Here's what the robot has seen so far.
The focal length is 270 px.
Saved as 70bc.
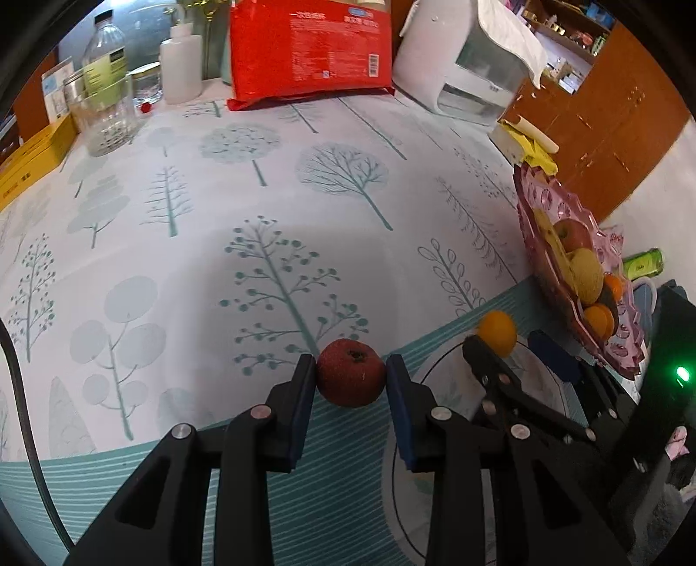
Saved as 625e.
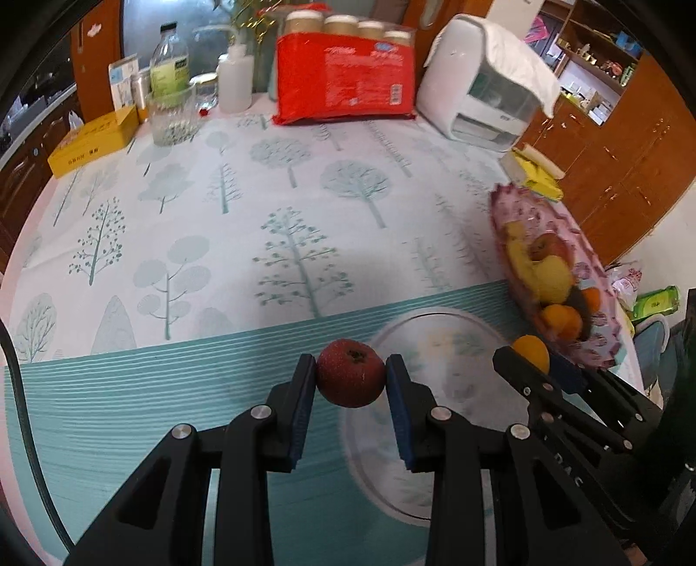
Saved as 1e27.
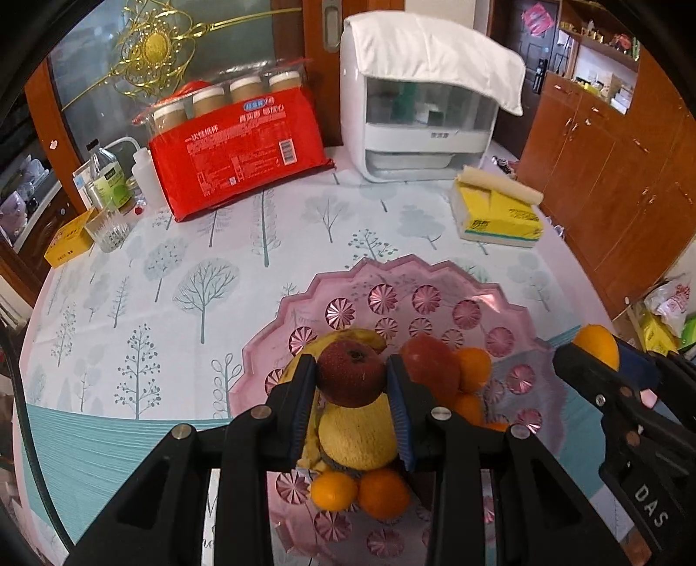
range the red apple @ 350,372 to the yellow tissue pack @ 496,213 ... 32.5cm
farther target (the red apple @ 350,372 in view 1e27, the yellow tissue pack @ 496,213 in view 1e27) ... the yellow tissue pack
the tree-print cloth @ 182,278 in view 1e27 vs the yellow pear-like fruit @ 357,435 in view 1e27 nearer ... the yellow pear-like fruit
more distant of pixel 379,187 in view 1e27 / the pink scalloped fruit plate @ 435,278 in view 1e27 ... pixel 379,187 in view 1e27
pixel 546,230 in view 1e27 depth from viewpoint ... 37.9cm
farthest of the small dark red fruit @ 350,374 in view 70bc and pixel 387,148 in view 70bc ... pixel 387,148 in view 70bc
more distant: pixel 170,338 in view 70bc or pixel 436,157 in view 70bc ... pixel 436,157 in view 70bc
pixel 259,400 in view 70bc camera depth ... 13.2cm
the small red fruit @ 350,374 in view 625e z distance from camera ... 11.1cm
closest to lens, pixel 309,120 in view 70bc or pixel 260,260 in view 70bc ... pixel 260,260 in view 70bc
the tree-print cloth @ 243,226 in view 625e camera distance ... 24.5cm
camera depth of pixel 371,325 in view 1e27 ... 25.2cm
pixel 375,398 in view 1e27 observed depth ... 11.4cm
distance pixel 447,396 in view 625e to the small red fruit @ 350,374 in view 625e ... 14.0cm
